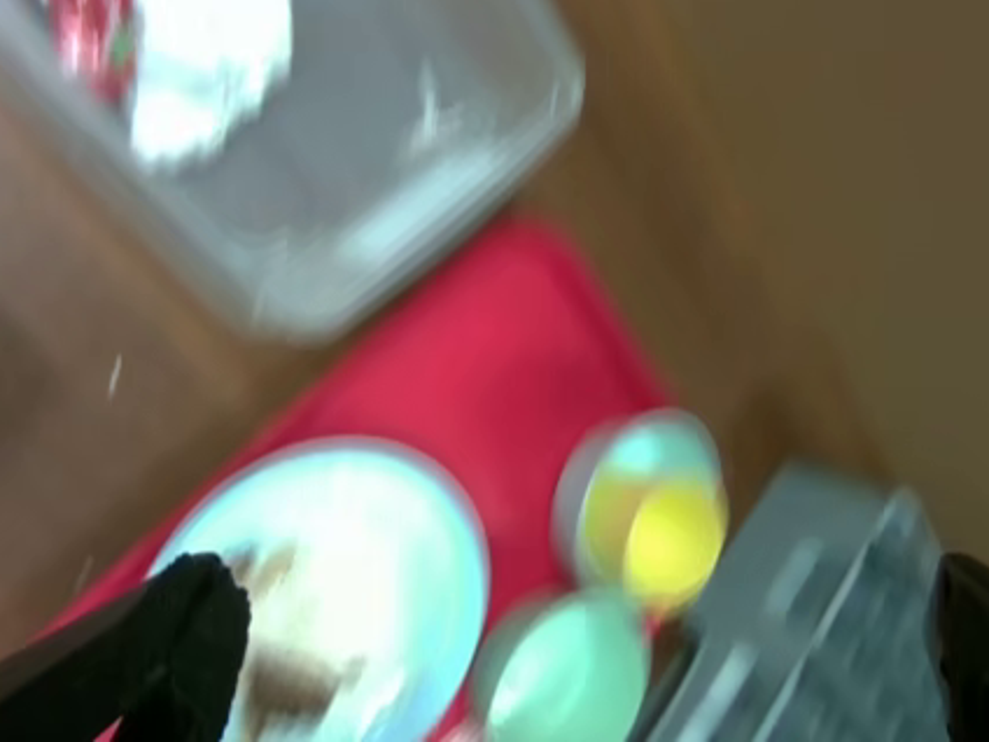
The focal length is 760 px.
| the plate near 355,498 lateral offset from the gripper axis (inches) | 5 to the left |
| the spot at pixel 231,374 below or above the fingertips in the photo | above |
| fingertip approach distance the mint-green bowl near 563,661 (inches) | 11 |
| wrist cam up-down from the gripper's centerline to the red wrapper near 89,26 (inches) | 2 up |
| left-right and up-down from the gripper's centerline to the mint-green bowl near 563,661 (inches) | 1 to the left, 14 down |
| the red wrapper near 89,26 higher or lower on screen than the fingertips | higher |
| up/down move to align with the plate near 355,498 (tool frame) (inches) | 7 down |
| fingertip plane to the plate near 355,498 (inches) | 10 |
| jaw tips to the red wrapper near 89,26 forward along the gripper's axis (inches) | 10 |
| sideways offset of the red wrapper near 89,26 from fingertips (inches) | 8 to the left |
